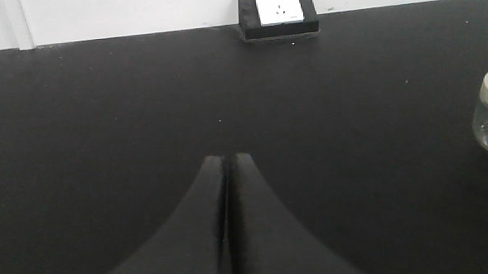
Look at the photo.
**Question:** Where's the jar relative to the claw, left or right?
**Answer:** Right.

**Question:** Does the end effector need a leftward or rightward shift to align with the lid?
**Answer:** Right.

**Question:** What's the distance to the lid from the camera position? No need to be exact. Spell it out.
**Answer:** Seventeen inches.

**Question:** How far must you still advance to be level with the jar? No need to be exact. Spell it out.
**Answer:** Eleven inches.

